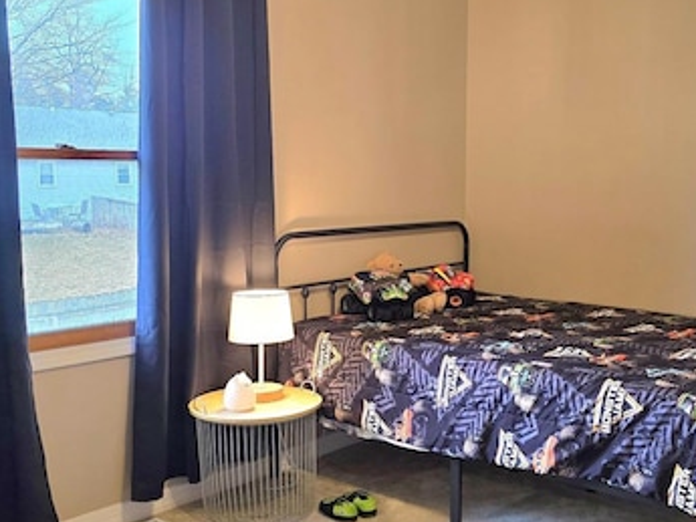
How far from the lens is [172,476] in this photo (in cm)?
352

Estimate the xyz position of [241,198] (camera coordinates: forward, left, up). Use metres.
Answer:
(3.61, 0.44, 0.26)

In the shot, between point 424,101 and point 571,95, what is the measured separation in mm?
788

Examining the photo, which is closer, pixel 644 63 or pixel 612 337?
pixel 612 337

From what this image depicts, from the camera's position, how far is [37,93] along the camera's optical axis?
3151mm

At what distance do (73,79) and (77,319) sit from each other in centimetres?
88

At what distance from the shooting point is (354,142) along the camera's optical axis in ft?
14.0

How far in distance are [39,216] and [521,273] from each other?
2.61 metres

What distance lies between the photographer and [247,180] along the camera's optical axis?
12.0ft

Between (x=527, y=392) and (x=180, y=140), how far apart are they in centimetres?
164

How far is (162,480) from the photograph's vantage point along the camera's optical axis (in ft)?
11.3

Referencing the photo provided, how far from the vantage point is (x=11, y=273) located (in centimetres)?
293

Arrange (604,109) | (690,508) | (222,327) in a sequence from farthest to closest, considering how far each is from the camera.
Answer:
(604,109), (222,327), (690,508)

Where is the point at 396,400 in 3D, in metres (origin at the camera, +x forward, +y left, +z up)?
(3.38, -0.19, -0.55)

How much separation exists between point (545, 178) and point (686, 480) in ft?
7.61

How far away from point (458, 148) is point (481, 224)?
1.51 feet

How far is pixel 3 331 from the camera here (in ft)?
9.63

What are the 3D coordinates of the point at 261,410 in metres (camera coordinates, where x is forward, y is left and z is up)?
(3.27, 0.32, -0.56)

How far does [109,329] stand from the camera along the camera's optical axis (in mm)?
3377

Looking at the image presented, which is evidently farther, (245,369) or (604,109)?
(604,109)

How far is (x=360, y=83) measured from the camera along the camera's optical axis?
4.26 m

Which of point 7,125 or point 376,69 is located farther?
point 376,69

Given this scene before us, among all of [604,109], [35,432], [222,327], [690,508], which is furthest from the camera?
[604,109]
